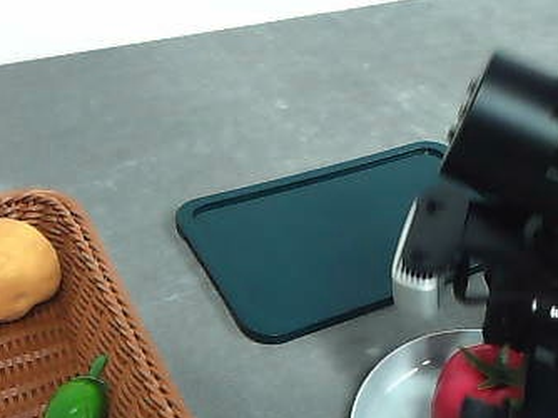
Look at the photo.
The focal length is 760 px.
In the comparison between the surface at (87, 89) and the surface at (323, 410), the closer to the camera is the surface at (323, 410).
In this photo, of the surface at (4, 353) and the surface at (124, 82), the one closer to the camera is the surface at (4, 353).
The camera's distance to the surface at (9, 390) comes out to 47.3 centimeters.
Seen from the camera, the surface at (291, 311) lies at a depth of 53.9 centimeters.
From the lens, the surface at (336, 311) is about 54.0 centimeters away.
